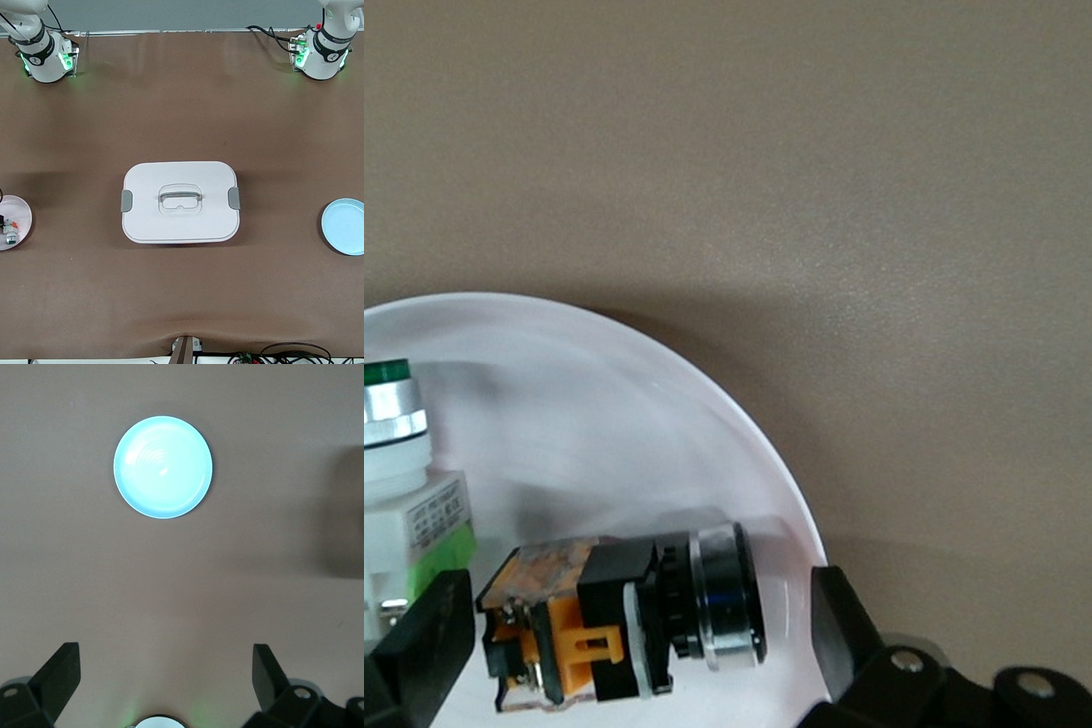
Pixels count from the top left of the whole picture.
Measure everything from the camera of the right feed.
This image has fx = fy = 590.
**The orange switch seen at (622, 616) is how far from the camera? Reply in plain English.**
13.9 centimeters, roughly.

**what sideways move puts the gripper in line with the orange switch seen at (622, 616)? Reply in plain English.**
It comes to 0.3 centimeters to the left.

